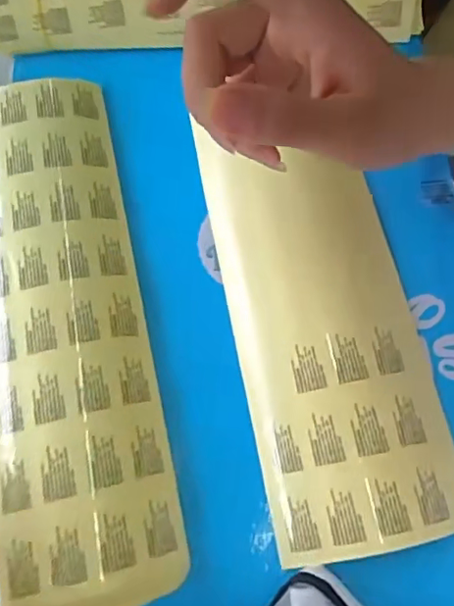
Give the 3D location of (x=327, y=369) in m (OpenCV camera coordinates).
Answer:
(0.055, 0.036, 0.306)

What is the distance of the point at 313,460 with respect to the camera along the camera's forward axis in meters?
0.300

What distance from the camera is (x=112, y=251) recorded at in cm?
33.6

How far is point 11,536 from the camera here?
29.1 centimetres

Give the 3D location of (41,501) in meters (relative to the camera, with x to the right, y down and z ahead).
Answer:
(-0.092, 0.098, 0.290)

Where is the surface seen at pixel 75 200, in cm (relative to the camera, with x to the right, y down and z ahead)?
(-9.3, -6.3, 33.9)

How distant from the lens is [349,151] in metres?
0.204

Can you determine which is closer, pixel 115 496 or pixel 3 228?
pixel 115 496

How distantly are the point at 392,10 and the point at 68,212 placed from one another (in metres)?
0.258

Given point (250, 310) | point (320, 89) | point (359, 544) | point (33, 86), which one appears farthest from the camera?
point (33, 86)

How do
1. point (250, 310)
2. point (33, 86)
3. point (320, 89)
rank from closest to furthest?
point (320, 89) → point (250, 310) → point (33, 86)

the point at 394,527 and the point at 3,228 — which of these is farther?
the point at 3,228

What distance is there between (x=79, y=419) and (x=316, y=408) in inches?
4.92

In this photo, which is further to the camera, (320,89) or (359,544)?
(359,544)

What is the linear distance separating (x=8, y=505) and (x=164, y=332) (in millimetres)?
120

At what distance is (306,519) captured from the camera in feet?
0.975

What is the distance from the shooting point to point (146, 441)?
0.308 m

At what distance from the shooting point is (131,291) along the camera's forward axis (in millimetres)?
333

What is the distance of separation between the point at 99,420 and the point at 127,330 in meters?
0.051

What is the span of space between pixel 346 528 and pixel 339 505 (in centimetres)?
1.1

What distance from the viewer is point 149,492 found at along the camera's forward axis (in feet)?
0.981

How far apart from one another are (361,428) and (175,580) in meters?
0.120

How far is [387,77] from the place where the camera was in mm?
207
